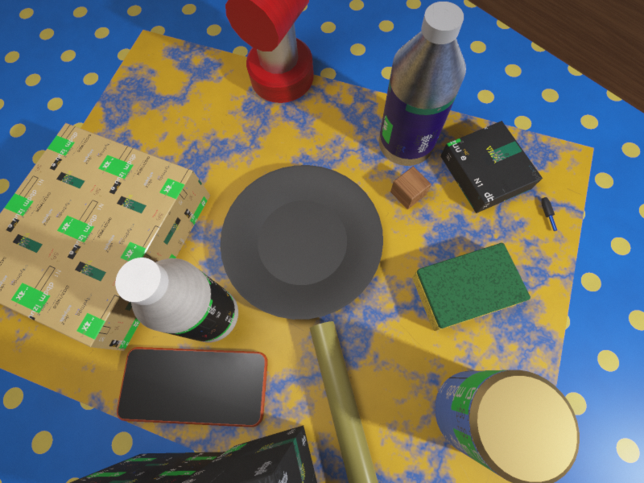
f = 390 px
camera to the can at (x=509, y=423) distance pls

0.267 m.

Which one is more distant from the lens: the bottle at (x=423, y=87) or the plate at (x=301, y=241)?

The plate.

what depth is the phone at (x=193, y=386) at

0.379 m.

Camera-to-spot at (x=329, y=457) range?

0.362 m.

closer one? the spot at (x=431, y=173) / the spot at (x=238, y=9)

The spot at (x=238, y=9).

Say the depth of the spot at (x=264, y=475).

0.193 m.

